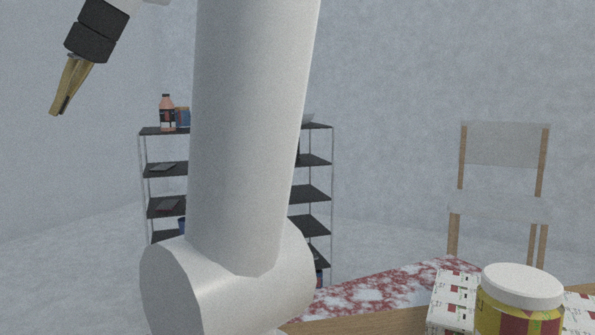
The point at 222,285 or the point at 291,203, farther from camera? Reply in plain English. Answer: That's the point at 291,203.
The point at 121,10 or the jar near 518,302, farther from camera? Reply in plain English. Answer: That's the point at 121,10.
The point at 204,190 or the point at 514,258, farther from camera? Reply in plain English. Answer: That's the point at 514,258.
Is the point at 172,315 in excess of 540 mm from the lens? Reply YES or NO. Answer: NO
